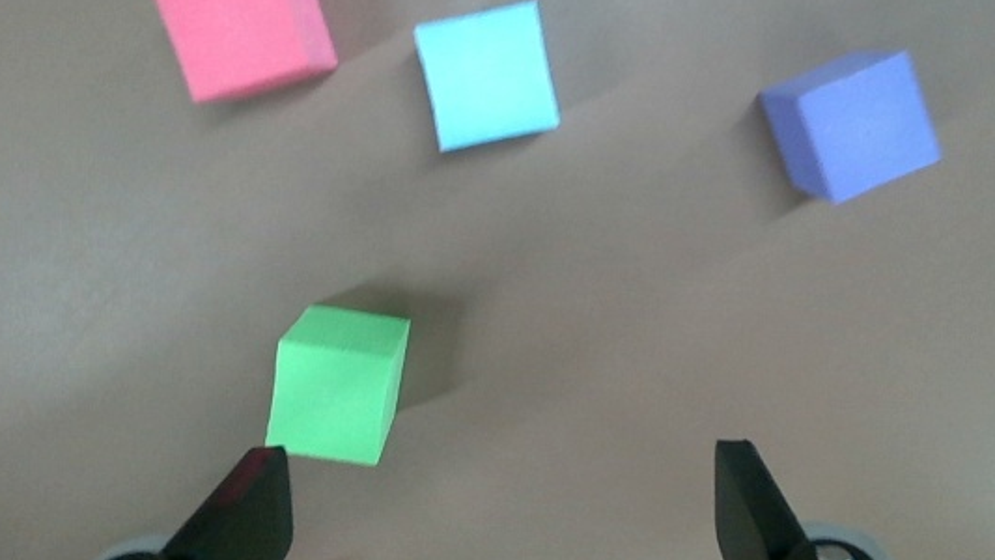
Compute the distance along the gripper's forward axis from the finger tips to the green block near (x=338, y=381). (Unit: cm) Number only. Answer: 20.5
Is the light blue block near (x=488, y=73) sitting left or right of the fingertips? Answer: left
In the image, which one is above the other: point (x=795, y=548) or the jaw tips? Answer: the jaw tips
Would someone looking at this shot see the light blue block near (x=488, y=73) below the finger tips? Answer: no
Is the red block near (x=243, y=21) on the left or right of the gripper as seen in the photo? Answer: left
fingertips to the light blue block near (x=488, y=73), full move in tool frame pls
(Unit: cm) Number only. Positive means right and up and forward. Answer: -1.8, 9.5, 19.9
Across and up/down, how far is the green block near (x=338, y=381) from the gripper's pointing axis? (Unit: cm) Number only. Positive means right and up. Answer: -9.7, -6.2
